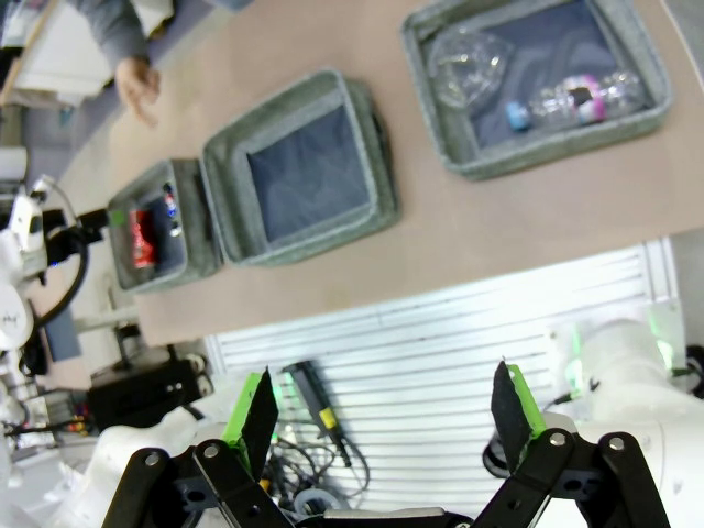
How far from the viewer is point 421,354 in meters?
0.718

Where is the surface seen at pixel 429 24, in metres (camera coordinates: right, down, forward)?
(0.102, -0.318, 0.441)

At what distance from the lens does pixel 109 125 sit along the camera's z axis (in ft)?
8.640

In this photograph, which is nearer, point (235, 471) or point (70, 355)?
point (235, 471)

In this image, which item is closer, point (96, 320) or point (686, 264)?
point (686, 264)

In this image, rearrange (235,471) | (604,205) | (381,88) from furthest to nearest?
1. (381,88)
2. (604,205)
3. (235,471)

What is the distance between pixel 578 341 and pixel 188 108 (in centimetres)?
85.3

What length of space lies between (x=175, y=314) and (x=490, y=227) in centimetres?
68.4

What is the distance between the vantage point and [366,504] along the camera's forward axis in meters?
0.827

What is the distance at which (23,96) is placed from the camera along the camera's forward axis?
2.288m

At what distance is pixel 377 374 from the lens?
77.2 centimetres

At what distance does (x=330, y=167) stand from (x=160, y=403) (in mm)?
1770

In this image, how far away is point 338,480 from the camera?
855 millimetres

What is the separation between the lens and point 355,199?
0.578 meters

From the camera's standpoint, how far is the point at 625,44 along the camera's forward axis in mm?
323

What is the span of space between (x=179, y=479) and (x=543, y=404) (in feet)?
2.176

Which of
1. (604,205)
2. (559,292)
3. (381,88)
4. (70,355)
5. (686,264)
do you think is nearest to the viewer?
(604,205)

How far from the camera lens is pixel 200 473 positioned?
0.090 metres

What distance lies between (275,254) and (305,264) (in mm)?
81

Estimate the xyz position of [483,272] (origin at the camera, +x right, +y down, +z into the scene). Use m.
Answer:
(0.174, -0.002, 0.506)

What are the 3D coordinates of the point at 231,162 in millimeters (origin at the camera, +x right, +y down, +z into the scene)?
(-205, -195, 667)

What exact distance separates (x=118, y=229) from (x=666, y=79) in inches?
40.06

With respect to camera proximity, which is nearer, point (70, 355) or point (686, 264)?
point (686, 264)
